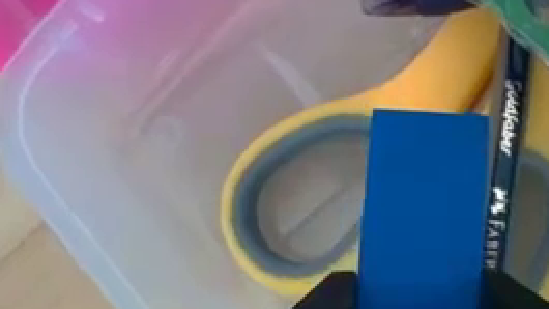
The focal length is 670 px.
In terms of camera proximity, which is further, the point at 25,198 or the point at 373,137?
the point at 25,198

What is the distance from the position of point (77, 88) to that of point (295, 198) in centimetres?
6.7

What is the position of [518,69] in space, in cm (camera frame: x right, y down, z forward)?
(4.7, -1.6, 12.6)

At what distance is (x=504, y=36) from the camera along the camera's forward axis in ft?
0.42

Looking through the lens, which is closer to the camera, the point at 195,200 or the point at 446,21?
the point at 446,21

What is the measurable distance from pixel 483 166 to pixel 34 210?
128 millimetres

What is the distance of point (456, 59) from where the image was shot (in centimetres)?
13.9

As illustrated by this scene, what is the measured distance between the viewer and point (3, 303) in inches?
7.43

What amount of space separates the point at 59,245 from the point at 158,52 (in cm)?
5.8

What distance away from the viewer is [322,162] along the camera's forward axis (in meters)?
0.15

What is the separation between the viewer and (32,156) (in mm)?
186

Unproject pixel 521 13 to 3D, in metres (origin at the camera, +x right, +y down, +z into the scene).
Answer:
(0.043, -0.025, 0.114)

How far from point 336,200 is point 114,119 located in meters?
0.06

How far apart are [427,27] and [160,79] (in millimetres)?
68

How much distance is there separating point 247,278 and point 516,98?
0.249ft

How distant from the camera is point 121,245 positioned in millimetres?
175

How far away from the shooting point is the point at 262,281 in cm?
15.4

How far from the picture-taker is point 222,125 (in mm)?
167

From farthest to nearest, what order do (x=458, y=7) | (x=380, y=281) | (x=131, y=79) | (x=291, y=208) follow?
(x=131, y=79) > (x=291, y=208) > (x=458, y=7) > (x=380, y=281)

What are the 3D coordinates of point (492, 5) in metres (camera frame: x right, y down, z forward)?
(0.039, -0.026, 0.117)

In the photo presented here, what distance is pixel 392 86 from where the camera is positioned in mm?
144

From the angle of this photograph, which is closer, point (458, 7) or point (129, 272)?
point (458, 7)

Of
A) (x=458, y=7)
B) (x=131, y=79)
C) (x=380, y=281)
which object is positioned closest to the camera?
(x=380, y=281)
